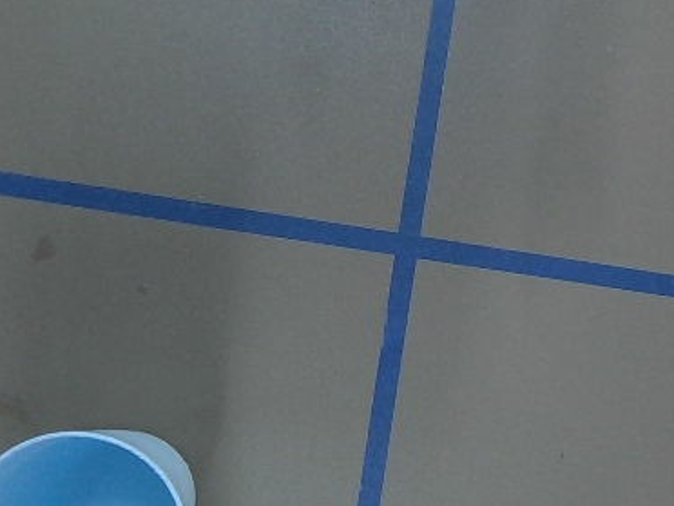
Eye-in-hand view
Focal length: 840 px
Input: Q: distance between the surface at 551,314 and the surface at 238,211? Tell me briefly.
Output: From the surface at 551,314 to the surface at 238,211 it is 5.9 inches.
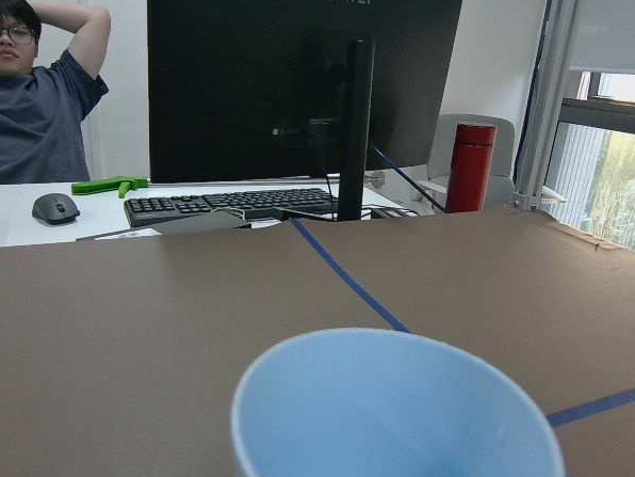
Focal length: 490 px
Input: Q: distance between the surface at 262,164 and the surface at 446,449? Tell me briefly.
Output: From the surface at 262,164 to the surface at 446,449 it is 24.0 inches.
